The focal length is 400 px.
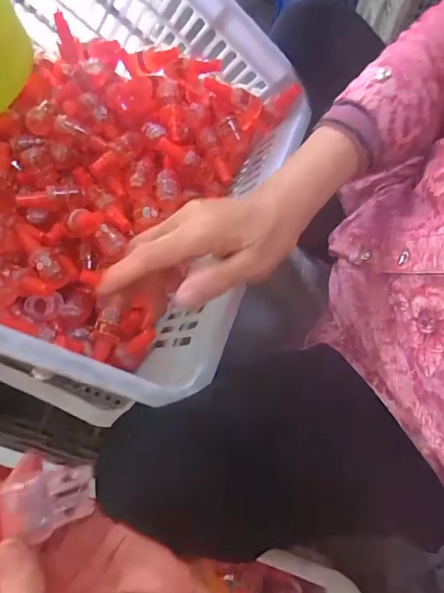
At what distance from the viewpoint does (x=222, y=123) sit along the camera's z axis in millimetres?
490

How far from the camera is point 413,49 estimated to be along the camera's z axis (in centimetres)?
29.9

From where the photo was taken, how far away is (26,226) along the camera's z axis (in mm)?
470

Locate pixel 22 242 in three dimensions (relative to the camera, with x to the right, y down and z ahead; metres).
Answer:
(-0.223, -0.066, 0.452)

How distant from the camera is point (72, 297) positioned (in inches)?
18.39

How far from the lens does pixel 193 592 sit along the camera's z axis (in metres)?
0.224

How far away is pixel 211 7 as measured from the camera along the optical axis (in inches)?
17.09

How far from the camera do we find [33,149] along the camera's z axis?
47.8 cm

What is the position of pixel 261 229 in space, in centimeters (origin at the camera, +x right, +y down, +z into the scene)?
(2.7, -4.8, 26.4)

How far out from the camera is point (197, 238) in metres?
0.256

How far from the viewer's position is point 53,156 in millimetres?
499

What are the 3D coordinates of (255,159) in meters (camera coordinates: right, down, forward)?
(0.045, -0.182, 0.496)
